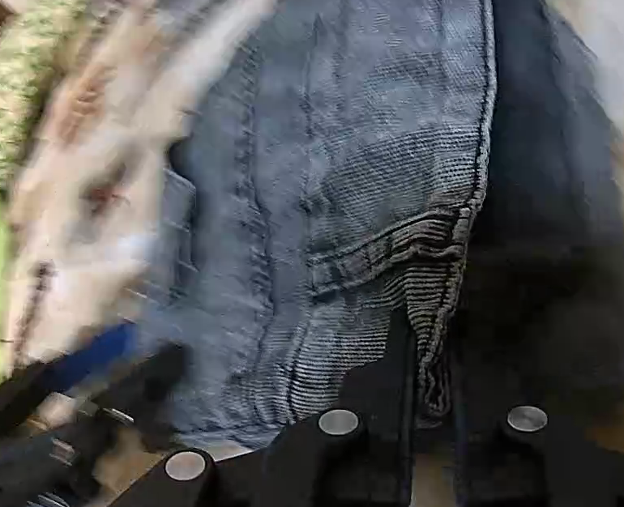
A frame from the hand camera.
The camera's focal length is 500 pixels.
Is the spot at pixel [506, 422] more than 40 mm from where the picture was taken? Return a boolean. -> true
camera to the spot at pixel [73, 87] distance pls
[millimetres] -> 740 mm
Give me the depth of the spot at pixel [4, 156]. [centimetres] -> 73.4 cm
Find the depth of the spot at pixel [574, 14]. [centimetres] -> 21.6 cm
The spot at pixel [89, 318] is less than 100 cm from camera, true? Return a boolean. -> true
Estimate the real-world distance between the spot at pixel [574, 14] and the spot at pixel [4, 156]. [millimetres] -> 857 mm
